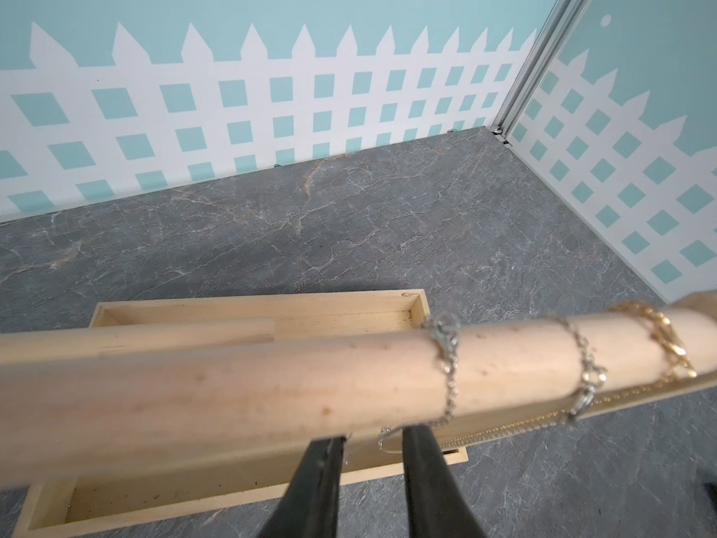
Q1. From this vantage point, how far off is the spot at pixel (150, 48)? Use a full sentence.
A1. The spot at pixel (150, 48) appears at a camera distance of 0.303 metres.

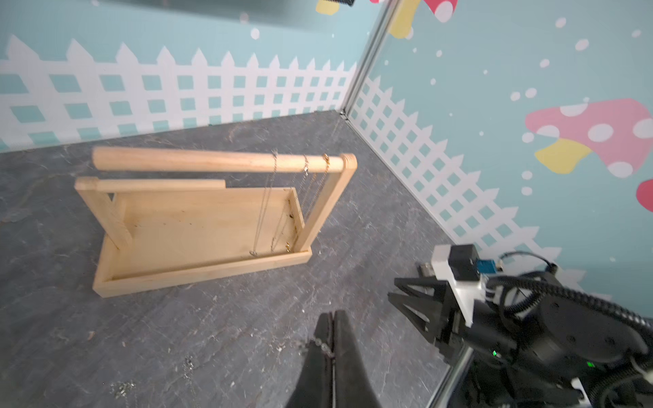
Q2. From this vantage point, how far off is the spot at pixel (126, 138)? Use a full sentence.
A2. The spot at pixel (126, 138) appears at a camera distance of 0.465 metres.

